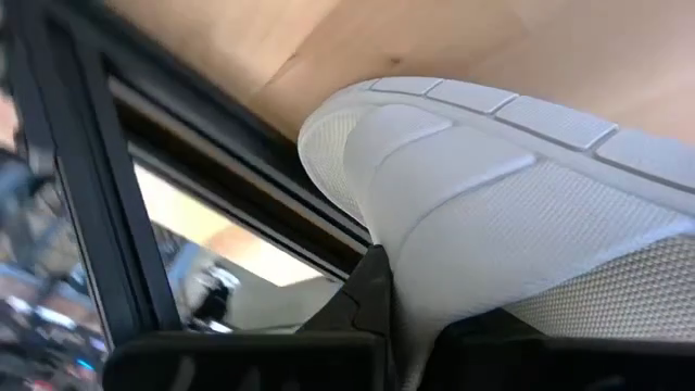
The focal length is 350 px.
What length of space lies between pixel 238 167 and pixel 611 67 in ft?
0.526

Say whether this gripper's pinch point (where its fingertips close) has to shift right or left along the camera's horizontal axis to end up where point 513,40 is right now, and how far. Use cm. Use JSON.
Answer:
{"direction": "right", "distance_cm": 4.6}

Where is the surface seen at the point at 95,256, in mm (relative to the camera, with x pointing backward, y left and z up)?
(-107, 79, -18)

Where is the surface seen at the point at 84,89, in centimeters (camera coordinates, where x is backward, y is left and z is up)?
(-12.2, 9.4, 3.8)

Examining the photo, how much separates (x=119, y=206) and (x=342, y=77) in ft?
0.312

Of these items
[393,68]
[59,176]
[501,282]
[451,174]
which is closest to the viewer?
[501,282]

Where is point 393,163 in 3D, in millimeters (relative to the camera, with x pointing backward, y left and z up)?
(-104, -13, 10)

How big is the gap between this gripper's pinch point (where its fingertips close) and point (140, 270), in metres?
0.078

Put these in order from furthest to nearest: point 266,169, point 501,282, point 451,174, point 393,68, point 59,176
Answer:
point 266,169
point 393,68
point 59,176
point 451,174
point 501,282

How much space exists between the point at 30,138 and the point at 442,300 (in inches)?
5.26

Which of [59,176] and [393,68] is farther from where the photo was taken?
[393,68]

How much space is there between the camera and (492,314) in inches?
2.50

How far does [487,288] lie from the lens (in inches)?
2.65

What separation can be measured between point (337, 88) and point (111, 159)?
0.089 meters

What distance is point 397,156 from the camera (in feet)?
0.340

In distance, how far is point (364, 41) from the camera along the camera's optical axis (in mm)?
131

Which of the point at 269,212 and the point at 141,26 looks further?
the point at 269,212

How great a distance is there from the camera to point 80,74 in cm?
12.3

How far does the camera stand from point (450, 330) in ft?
0.191

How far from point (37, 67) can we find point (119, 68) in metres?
0.028

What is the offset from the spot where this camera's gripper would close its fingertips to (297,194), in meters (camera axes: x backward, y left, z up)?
(-0.081, 0.039, 0.021)

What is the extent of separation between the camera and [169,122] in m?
0.159

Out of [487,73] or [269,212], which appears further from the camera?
[269,212]

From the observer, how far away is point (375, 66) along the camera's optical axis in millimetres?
138

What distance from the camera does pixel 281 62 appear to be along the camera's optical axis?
0.476 ft

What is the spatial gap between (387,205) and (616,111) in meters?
0.102

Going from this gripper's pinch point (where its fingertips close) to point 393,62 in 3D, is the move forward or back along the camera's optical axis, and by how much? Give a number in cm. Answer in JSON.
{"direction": "forward", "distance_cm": 2.5}
